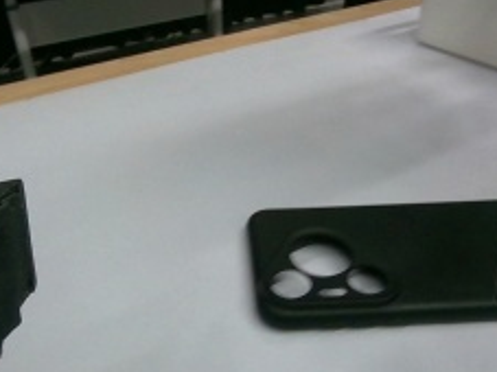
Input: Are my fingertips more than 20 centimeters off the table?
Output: no
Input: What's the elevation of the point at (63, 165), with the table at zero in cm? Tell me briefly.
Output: It's 0.0 centimeters up.
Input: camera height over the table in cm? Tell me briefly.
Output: The camera is at 17.3 centimeters.
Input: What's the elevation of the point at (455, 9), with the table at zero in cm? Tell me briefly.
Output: Its height is 4.6 centimeters.
